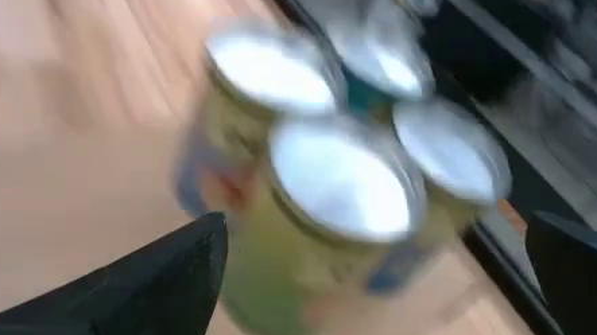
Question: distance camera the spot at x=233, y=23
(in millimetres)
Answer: Around 488 millimetres.

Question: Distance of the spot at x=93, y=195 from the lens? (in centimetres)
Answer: Around 25.0 centimetres.

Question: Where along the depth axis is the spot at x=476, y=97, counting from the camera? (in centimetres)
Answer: Around 251.5 centimetres.

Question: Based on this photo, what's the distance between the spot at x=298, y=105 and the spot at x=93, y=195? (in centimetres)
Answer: Around 13.1 centimetres.

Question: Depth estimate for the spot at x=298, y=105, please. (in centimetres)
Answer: Around 19.5 centimetres.

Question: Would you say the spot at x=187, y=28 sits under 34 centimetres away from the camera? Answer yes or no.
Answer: No.

